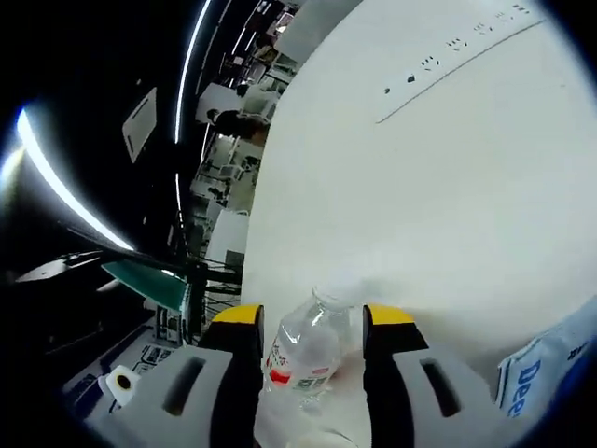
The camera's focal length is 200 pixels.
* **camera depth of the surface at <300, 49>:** 61 centimeters
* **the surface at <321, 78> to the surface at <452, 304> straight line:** 47 centimeters
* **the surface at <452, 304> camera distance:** 8 centimeters
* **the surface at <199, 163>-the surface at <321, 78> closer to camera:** the surface at <321, 78>
